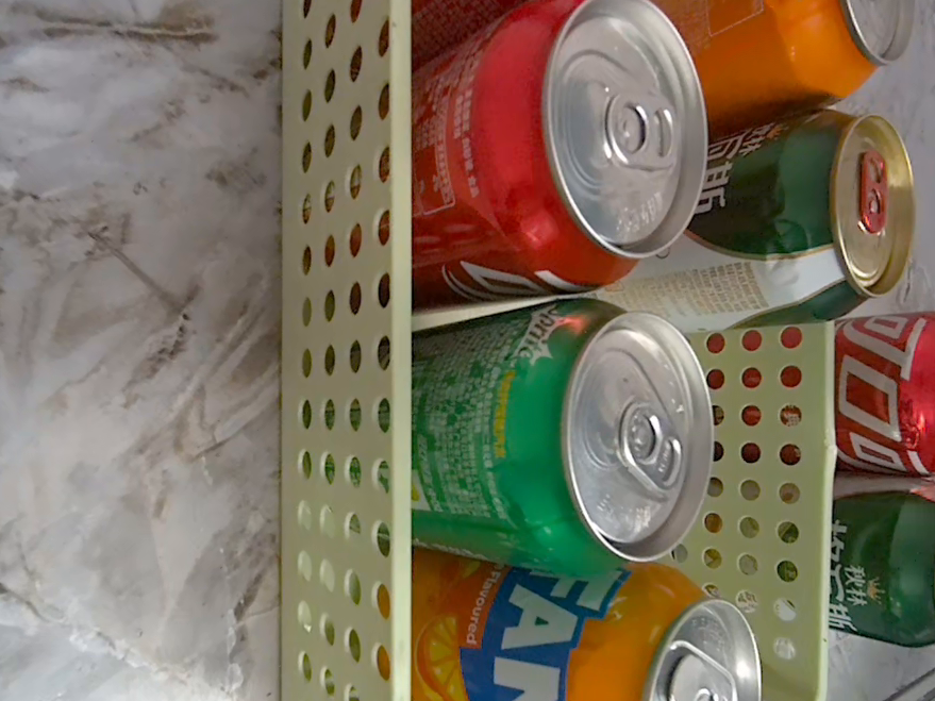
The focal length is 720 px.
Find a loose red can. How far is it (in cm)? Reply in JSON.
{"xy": [916, 394], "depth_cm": 28.3}
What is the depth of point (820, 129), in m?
0.223
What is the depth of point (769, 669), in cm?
29.4
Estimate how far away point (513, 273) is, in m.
0.177
